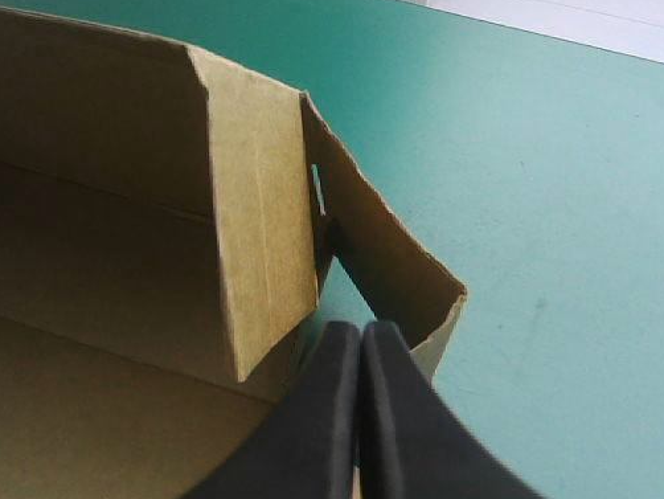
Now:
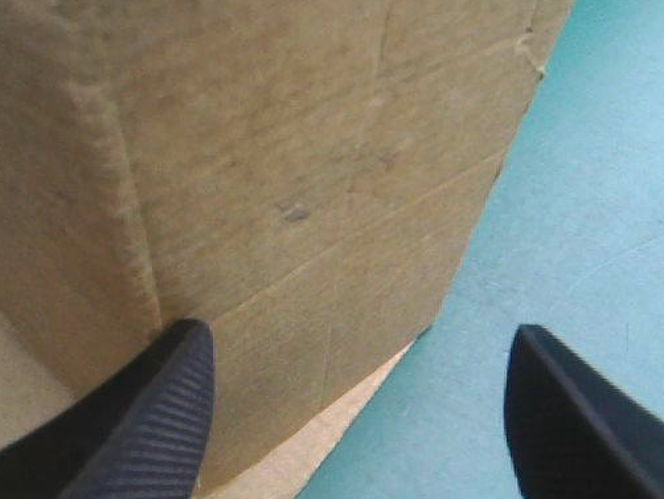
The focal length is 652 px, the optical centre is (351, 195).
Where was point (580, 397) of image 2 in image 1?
on the gripper
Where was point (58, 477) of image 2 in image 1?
on the gripper
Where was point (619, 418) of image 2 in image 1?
on the gripper
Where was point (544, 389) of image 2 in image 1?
on the gripper
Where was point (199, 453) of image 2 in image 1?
on the gripper
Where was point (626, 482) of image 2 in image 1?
on the gripper
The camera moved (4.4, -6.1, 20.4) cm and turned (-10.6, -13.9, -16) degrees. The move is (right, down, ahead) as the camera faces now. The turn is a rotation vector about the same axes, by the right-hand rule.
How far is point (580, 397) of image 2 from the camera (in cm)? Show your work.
Same point in image 1: it moves with the camera, so can't triangulate
Estimated depth ≈ 9.2 cm
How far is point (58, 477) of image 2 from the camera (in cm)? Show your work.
Same point in image 1: it moves with the camera, so can't triangulate
Estimated depth ≈ 7.0 cm
